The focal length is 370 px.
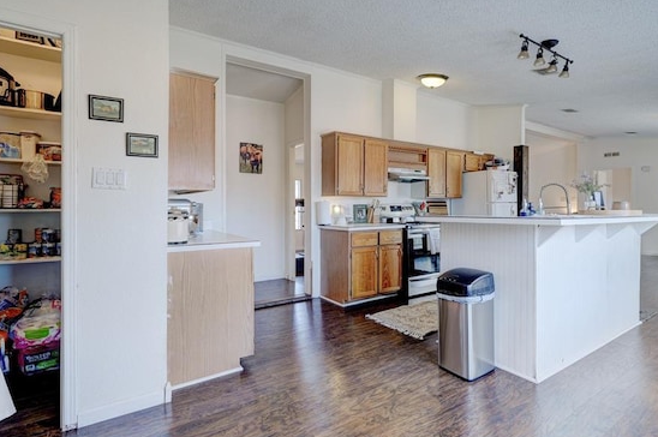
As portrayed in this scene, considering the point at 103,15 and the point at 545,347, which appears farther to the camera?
the point at 545,347

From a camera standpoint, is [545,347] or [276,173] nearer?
[545,347]

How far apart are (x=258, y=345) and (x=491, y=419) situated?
6.01 feet

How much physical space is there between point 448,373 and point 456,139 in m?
4.65

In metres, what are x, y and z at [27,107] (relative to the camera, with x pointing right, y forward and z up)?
(-2.32, 2.78, 0.86)

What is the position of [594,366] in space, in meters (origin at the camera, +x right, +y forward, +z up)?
(1.92, 2.72, -1.07)

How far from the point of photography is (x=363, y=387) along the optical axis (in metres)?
2.43

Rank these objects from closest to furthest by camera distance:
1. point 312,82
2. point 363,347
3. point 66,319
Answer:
point 66,319 < point 363,347 < point 312,82

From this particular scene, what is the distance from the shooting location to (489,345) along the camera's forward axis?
263cm

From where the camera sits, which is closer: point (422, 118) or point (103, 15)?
point (103, 15)

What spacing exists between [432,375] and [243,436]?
4.39ft

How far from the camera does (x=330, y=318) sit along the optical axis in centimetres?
387

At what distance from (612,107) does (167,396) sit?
7.69m

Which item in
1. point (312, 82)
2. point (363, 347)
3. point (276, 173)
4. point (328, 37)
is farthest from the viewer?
point (276, 173)

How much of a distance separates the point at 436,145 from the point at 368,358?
3.99 metres

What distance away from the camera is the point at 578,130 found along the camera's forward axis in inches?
331

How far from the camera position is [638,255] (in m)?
3.71

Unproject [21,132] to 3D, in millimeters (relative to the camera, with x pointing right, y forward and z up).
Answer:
(-2398, 2826, 670)

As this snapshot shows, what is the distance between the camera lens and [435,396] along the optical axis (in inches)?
90.8

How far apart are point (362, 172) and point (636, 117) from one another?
19.3 feet

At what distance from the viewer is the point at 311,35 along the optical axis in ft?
12.2

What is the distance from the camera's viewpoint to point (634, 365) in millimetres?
2739

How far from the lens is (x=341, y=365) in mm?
2742
